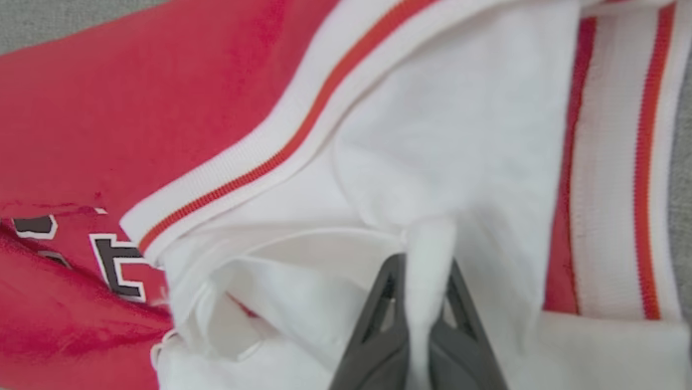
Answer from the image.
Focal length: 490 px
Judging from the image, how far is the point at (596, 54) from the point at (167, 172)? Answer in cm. Best guess: 12.4 centimeters.
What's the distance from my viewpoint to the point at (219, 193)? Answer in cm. I'd say 14.0 centimeters.
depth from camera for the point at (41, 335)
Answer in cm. That's 20.6 centimeters.
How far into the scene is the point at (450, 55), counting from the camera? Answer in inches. That's 3.7 inches.
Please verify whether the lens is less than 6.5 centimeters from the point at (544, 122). no
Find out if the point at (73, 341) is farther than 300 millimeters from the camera no
